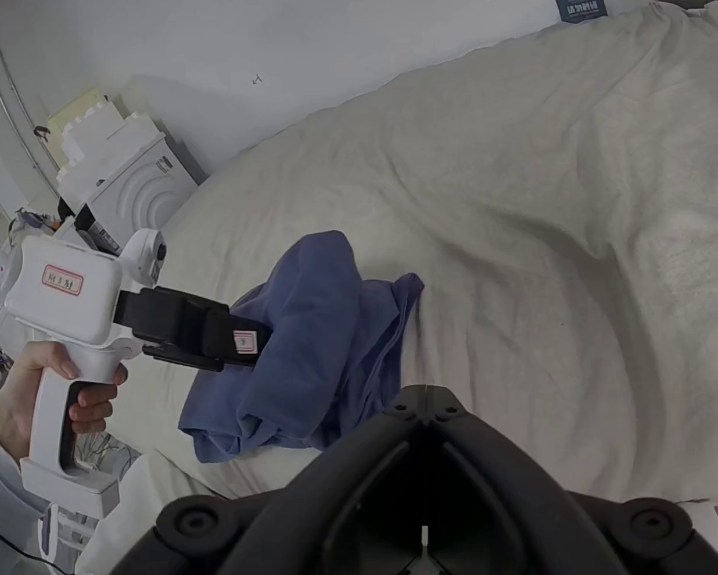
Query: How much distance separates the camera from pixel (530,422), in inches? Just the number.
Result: 6.8
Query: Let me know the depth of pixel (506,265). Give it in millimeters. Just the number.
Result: 251
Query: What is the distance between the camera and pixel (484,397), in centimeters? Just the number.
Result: 20.1
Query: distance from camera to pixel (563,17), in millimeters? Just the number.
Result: 686
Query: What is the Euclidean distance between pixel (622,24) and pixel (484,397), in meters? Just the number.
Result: 0.919
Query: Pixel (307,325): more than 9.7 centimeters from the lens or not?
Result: yes
